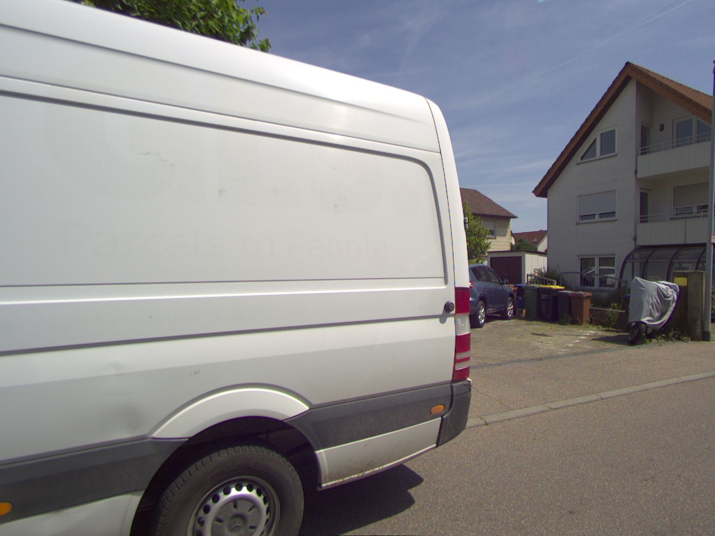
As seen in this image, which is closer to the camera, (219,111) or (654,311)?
(219,111)

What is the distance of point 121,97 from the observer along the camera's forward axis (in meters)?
1.95

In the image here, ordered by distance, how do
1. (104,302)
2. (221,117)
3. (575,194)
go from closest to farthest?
(104,302) < (221,117) < (575,194)

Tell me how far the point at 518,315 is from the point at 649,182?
1050 centimetres

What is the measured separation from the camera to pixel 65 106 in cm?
185

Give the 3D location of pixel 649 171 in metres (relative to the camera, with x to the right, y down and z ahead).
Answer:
(11.91, -3.78, 17.38)

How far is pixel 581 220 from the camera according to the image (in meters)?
20.0

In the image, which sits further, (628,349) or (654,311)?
(654,311)

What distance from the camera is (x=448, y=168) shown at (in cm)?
274

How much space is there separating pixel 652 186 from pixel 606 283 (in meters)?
4.45

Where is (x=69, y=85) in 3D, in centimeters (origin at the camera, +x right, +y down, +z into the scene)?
(-116, -71, 185)

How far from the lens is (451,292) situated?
9.05 feet

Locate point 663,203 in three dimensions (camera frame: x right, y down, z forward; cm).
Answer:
(1303, -262, 1810)

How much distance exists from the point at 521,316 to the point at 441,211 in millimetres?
11689

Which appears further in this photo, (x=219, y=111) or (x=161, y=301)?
(x=219, y=111)

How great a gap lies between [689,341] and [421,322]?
31.1 feet

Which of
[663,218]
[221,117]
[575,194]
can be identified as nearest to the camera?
[221,117]

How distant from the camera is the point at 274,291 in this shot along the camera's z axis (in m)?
2.17

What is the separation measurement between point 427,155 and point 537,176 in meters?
21.1

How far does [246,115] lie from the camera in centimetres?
219

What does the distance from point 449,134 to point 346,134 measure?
68 cm

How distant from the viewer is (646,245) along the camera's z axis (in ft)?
60.4

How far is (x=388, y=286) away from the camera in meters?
2.50
